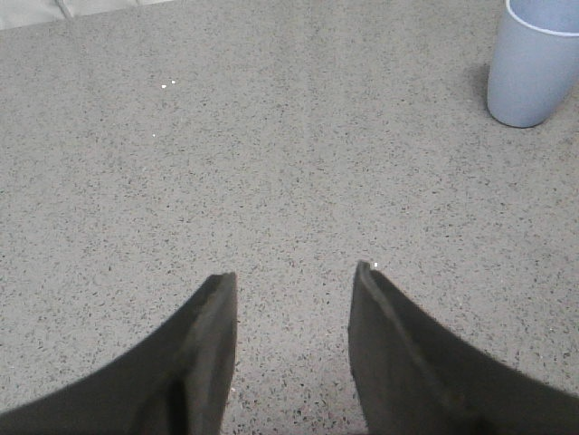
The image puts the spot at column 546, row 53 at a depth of 336 mm.
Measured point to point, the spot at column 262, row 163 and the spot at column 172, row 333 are 334 mm apart.
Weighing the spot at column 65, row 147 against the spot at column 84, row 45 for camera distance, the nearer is the spot at column 65, row 147.
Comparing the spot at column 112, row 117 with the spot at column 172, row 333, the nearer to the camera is the spot at column 172, row 333.
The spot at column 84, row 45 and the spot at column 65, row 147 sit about 177 mm from each other.
